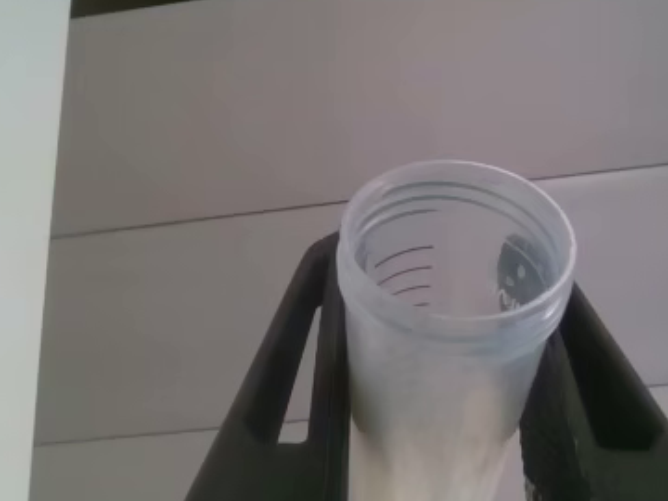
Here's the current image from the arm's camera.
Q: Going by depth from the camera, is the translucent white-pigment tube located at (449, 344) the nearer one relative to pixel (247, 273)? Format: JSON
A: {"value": true}
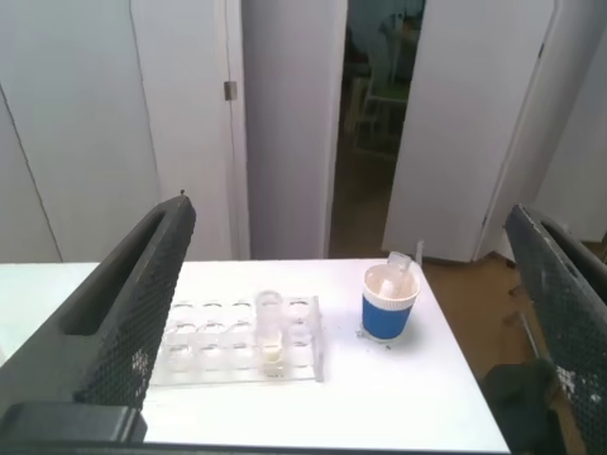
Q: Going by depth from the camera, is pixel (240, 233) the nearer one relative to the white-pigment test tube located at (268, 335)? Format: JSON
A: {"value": false}
